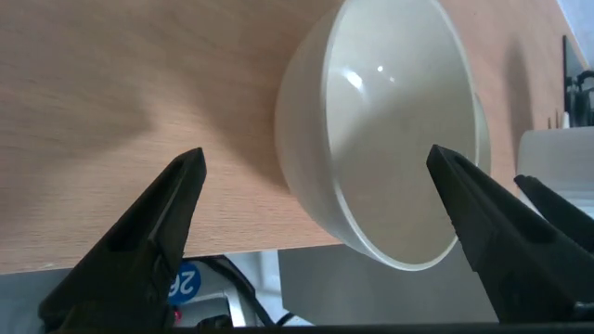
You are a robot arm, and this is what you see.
Can you see whether pixel (297, 224) or pixel (13, 245) is farther from the camera?
Pixel (297, 224).
Can you see whether pixel (291, 218) or pixel (161, 147) is farther from the camera?
Pixel (291, 218).
Can you see whether pixel (338, 79) or pixel (5, 70) is farther from the camera?
Pixel (338, 79).
Straight-line distance, pixel (291, 218) to pixel (338, 79)?
10.6 centimeters.
Give me the direct distance from pixel (184, 114) to pixel (161, 147).
2.0 centimeters.
Q: distance between pixel (297, 224) and pixel (5, 70)?
15.3 centimeters.
From where this photo was taken, how far away is pixel (184, 114)?
14.7 centimeters.
